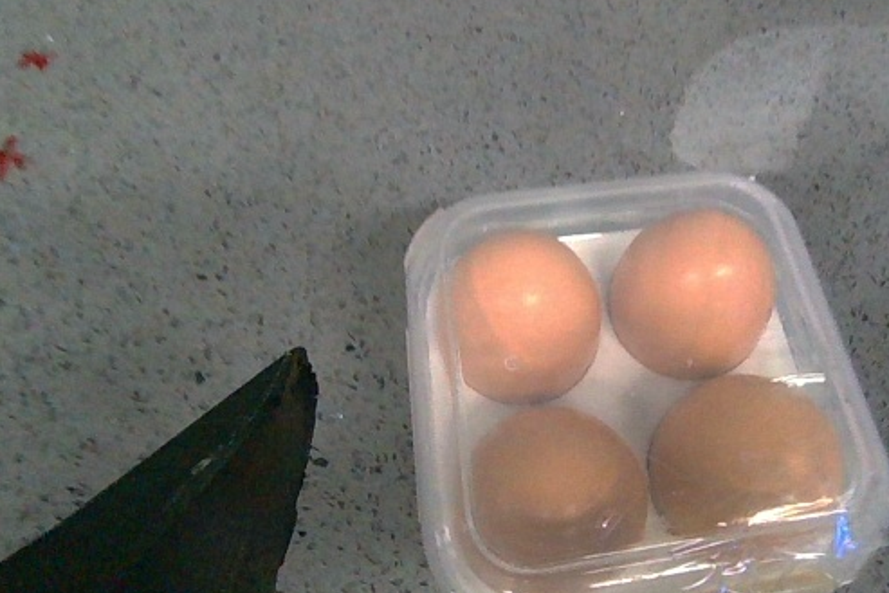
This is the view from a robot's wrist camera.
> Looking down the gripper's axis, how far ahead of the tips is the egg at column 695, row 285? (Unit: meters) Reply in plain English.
The axial distance from the jaws to the egg at column 695, row 285 is 0.066 meters.
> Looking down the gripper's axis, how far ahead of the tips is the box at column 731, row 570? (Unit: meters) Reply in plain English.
The axial distance from the jaws to the box at column 731, row 570 is 0.013 meters.
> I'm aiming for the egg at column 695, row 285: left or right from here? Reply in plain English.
The egg at column 695, row 285 is positioned to the gripper's right.
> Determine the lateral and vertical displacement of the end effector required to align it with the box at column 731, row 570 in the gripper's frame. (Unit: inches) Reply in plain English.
The in-plane displacement from the gripper axis to the box at column 731, row 570 amounts to 1.1 inches to the right and 2.5 inches down.
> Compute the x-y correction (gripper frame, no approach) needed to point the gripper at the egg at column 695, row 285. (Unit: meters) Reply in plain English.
The in-plane displacement from the gripper axis to the egg at column 695, row 285 amounts to 0.028 meters to the right and 0.030 meters down.
